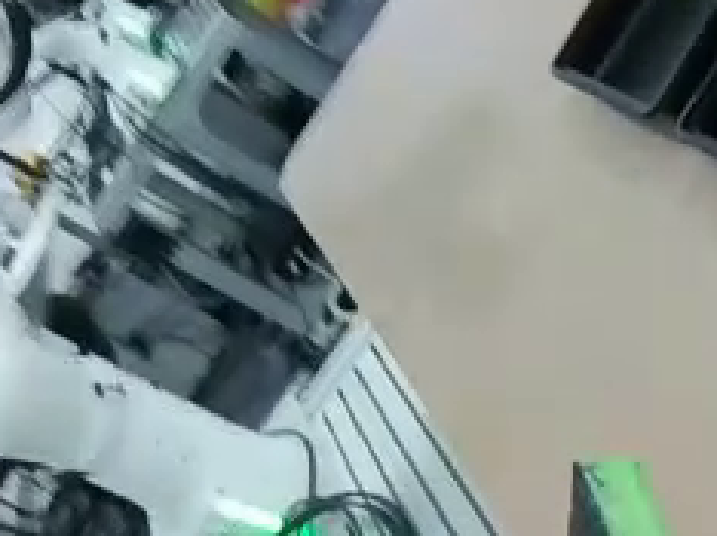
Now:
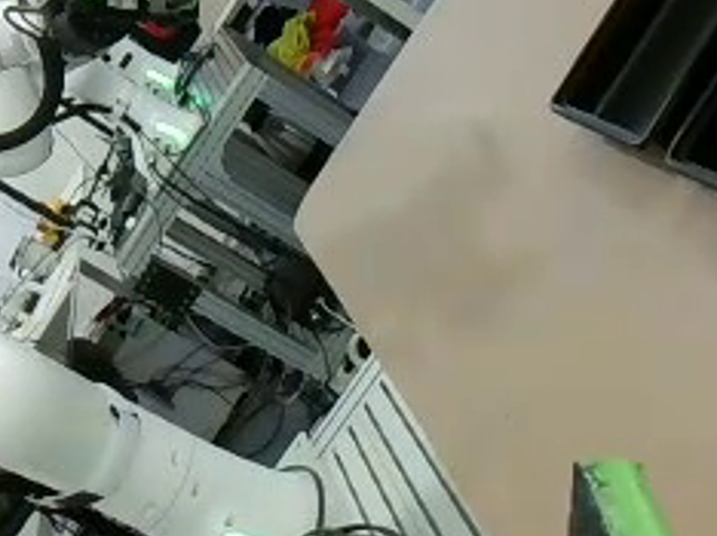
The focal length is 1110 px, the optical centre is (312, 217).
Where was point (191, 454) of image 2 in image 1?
[179, 424]
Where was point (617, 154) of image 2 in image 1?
[624, 122]
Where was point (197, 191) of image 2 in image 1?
[174, 143]
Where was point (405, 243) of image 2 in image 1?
[399, 206]
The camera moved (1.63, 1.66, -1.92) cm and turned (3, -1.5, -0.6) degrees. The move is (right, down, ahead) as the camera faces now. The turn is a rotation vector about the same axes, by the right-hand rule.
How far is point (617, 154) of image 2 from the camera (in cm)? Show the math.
Match in image 1: (624, 122)
Lens distortion: too large to triangulate
Estimated depth ≈ 69.2 cm
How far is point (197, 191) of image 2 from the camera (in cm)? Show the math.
Match in image 1: (174, 143)
Lens distortion: small
With the camera's turn undone = (174, 143) rotated by (-3, 1.5, 0.6) degrees = (204, 200)
Shift in y = 200 - 191 = 9 px, too small to triangulate
Estimated depth ≈ 265.1 cm
